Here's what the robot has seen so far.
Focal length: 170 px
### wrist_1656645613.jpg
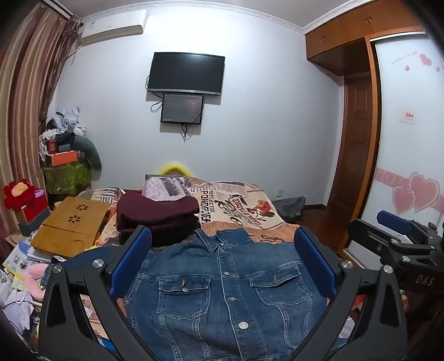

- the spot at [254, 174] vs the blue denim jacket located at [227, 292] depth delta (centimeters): 158
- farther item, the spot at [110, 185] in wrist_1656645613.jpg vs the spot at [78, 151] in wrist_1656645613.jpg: spot at [110, 185] in wrist_1656645613.jpg
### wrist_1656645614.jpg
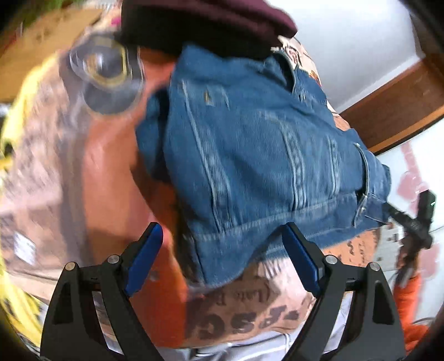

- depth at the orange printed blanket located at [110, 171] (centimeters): 15
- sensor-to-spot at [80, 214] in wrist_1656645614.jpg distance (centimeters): 13
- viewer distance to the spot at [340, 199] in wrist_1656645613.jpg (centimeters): 194
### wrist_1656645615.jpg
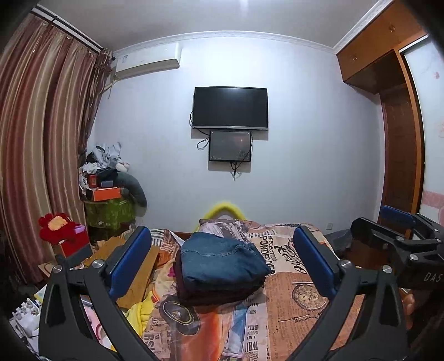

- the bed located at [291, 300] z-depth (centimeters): 40
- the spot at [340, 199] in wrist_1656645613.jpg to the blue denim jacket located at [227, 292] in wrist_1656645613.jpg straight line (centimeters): 228
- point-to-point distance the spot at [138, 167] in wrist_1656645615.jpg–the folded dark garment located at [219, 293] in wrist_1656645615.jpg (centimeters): 163
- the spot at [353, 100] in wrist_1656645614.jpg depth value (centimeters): 164
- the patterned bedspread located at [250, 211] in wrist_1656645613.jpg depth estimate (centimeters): 92
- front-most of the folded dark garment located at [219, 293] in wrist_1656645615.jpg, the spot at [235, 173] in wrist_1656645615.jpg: folded dark garment located at [219, 293] in wrist_1656645615.jpg
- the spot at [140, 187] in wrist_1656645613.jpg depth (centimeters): 168
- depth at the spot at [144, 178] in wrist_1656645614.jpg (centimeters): 17
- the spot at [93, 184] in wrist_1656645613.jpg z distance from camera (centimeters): 154
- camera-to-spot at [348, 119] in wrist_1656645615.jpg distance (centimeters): 153
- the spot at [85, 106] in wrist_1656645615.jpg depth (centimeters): 134
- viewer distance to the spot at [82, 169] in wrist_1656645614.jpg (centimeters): 14
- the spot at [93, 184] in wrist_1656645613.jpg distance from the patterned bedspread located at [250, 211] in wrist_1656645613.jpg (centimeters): 174
